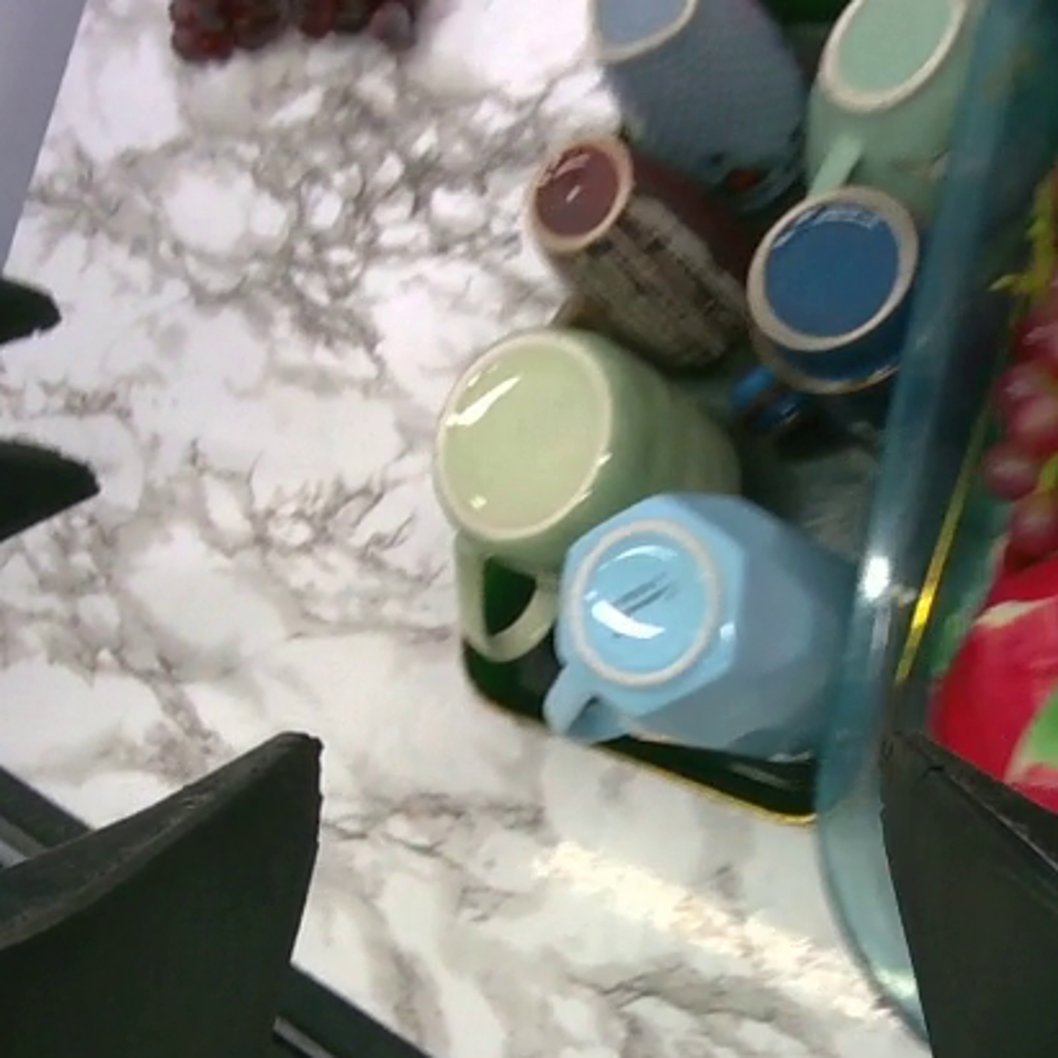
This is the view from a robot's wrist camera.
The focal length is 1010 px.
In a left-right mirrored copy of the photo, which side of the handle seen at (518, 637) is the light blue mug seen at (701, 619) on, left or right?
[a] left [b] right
a
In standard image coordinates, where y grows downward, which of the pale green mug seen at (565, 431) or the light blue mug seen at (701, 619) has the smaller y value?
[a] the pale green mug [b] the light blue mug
a
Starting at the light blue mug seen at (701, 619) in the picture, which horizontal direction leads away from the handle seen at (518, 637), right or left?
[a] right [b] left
a
